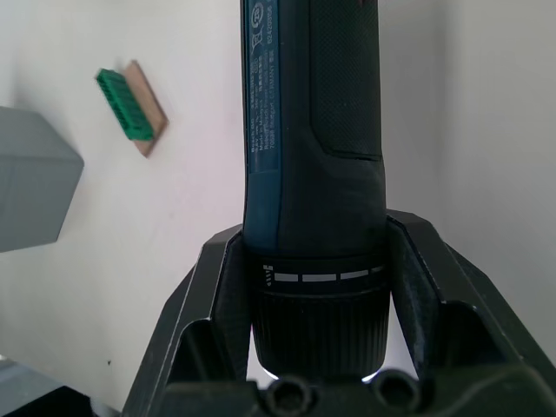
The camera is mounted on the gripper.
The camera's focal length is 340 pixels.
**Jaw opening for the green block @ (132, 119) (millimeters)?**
Looks like 13 mm.

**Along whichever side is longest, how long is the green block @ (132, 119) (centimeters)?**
I'd put the green block @ (132, 119) at 4.2 cm.

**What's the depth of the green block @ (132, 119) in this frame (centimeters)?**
It's 17.4 cm away.

